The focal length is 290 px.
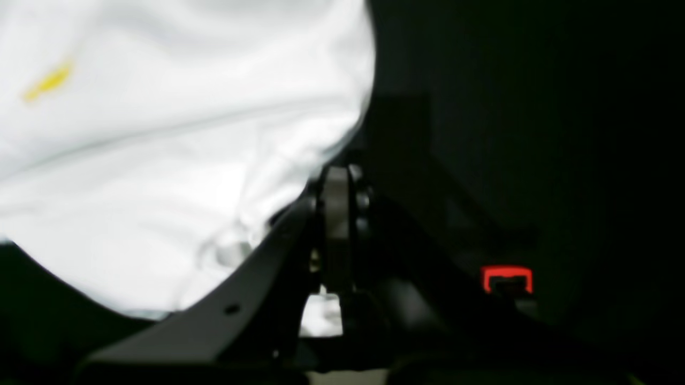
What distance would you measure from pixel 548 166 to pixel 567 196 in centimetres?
2.4

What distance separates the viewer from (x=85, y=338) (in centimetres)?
17.7

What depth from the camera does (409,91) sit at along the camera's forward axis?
181mm

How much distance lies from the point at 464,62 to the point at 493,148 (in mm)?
57

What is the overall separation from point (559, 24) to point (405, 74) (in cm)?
10.4

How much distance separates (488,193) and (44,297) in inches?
11.08

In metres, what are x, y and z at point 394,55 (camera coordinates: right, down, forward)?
(0.031, -0.084, 0.179)

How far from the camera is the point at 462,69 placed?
0.182m

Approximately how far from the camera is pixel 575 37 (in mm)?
185

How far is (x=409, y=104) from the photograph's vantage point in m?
0.181

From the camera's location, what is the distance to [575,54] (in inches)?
7.30

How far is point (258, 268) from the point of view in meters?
0.068

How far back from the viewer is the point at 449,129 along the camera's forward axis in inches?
7.24

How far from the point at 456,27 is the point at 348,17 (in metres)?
0.070

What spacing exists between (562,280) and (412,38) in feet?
0.604

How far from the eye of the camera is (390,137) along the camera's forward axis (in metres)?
0.182

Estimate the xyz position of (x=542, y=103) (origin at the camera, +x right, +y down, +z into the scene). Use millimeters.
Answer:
(127, -57, 186)

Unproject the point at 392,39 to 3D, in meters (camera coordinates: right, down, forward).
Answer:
(0.029, -0.093, 0.178)
